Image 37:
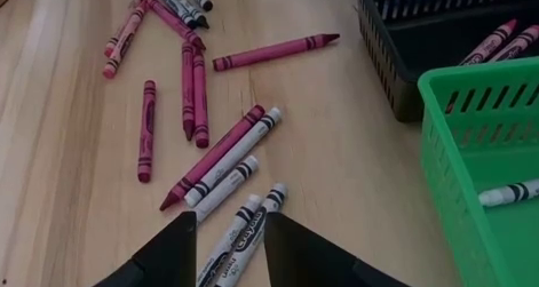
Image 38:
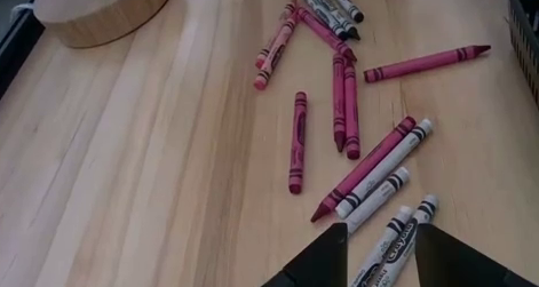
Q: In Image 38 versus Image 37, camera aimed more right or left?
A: left
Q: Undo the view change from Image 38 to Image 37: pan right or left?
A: left
